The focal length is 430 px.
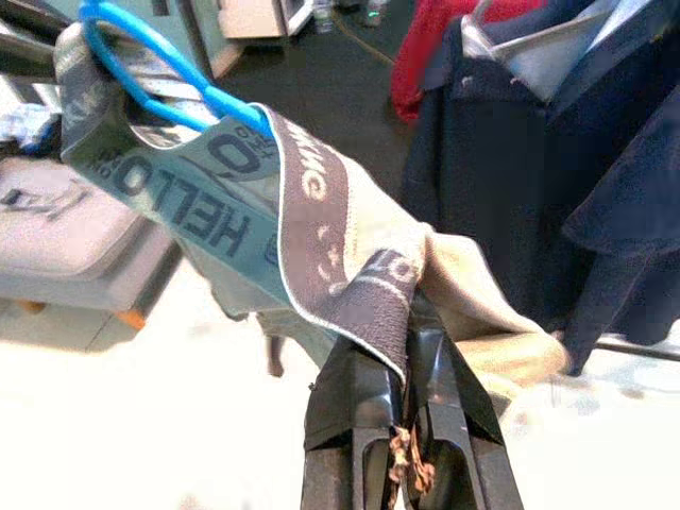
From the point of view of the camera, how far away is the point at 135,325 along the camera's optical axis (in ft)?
3.29

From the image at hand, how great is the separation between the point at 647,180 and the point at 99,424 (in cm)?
99.7

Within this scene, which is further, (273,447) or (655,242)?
(273,447)

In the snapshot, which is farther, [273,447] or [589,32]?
[273,447]

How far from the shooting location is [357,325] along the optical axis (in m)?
0.07

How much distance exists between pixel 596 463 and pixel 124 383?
3.055 feet

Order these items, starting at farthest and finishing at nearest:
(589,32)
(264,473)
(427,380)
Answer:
(264,473) → (589,32) → (427,380)

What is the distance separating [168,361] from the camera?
37.48 inches

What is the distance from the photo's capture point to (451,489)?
0.06 m

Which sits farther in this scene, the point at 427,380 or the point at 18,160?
the point at 18,160

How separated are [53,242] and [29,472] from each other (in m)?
0.44

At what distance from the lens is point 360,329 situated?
7.3 centimetres

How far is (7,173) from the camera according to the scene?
3.052 ft

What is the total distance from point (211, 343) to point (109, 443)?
27.1 centimetres

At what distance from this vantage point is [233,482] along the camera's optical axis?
772mm

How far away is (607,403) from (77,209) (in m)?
1.09

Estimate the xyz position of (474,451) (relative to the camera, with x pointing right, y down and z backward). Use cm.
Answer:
(2.0, 3.1, -6.4)

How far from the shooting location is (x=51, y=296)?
0.91 metres

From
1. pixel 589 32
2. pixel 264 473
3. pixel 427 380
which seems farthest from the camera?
pixel 264 473

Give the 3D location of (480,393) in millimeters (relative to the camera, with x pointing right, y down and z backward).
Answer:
(23, 24, -70)

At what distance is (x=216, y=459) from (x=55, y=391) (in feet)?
1.34

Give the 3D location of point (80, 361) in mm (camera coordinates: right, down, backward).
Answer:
(-592, 261, -966)

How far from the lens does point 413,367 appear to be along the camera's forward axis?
0.07 m
